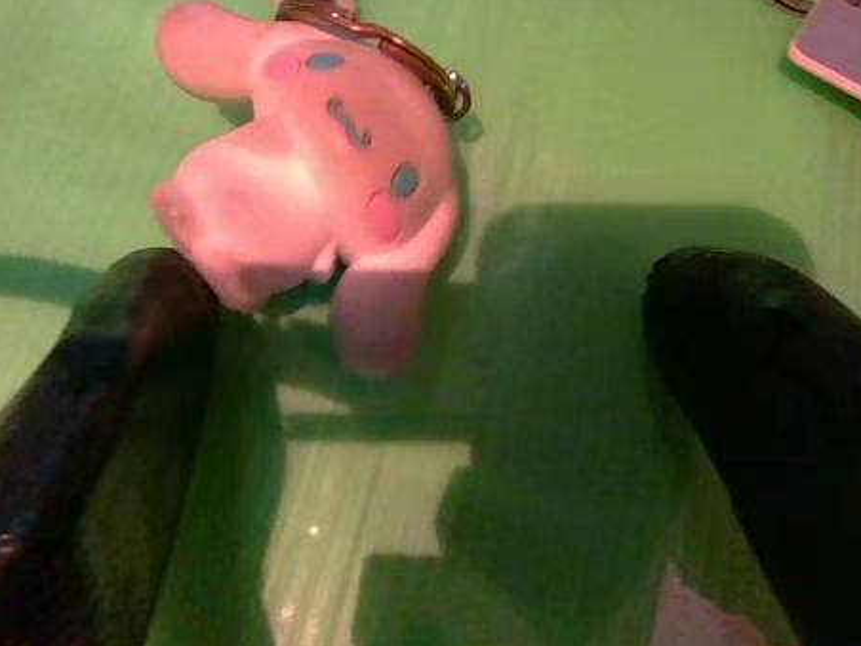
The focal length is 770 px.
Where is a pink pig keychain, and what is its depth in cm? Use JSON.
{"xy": [338, 174], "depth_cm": 9.4}
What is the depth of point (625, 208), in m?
0.12
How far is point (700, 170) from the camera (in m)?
0.12
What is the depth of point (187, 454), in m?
0.08
